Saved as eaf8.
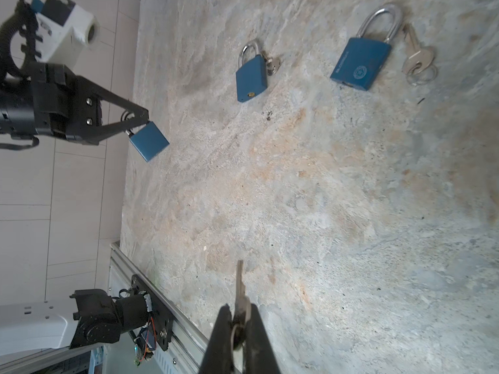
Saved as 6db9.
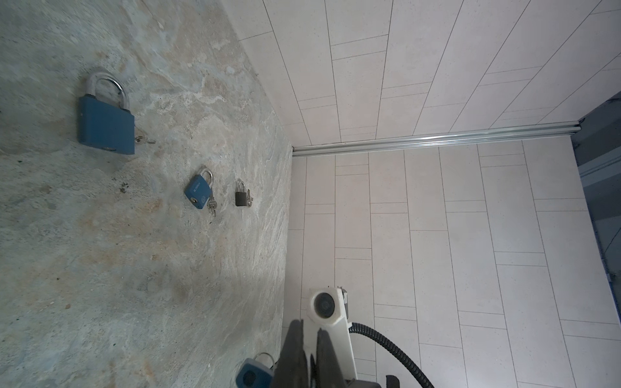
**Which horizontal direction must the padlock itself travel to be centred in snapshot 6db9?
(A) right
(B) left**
A

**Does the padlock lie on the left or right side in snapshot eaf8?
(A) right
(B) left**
A

